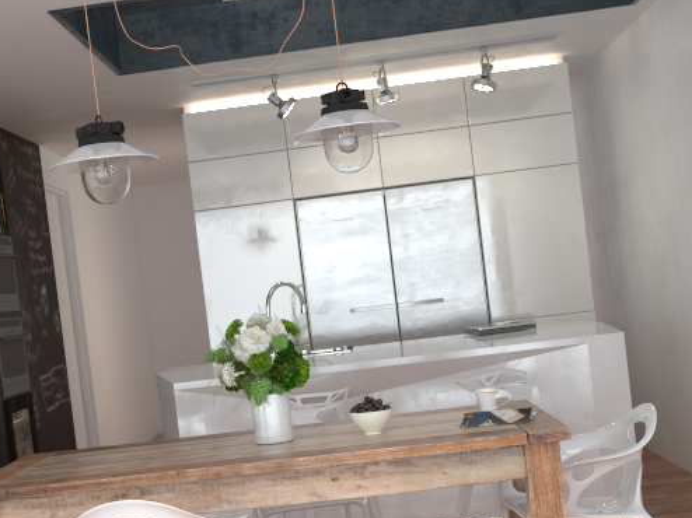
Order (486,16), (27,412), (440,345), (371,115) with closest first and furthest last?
(371,115)
(440,345)
(486,16)
(27,412)

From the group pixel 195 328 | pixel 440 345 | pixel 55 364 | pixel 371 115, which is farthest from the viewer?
pixel 195 328

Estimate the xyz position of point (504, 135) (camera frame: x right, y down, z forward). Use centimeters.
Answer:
(97, -76, 783)

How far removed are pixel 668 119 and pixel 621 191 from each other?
4.29ft

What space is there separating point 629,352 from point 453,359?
262cm

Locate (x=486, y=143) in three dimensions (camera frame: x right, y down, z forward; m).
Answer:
(0.86, -0.71, 7.83)

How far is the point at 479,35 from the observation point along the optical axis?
6.94 m

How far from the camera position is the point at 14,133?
8.15m

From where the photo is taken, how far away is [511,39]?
7.14 m

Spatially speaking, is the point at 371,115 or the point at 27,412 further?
the point at 27,412

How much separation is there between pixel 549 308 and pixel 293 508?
11.2ft

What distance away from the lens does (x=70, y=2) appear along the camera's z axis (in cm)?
503

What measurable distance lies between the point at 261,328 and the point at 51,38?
2.14 meters

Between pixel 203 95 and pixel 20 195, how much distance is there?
1.46 metres

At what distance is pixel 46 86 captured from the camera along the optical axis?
263 inches

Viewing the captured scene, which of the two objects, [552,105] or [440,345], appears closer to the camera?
[440,345]

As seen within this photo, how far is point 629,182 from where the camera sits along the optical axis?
7655mm

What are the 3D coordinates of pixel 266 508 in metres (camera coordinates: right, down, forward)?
(-0.31, 0.97, 4.77)

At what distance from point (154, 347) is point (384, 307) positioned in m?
5.17

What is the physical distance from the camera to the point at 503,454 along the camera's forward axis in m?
3.75

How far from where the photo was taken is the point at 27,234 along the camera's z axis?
8.14 metres

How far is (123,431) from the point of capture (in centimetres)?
1056

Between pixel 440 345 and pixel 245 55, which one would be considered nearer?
pixel 440 345
